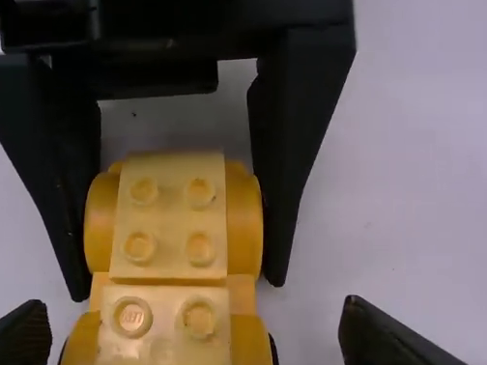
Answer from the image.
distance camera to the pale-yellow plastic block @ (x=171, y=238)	10.4 centimetres
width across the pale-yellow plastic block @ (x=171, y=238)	3.1 centimetres
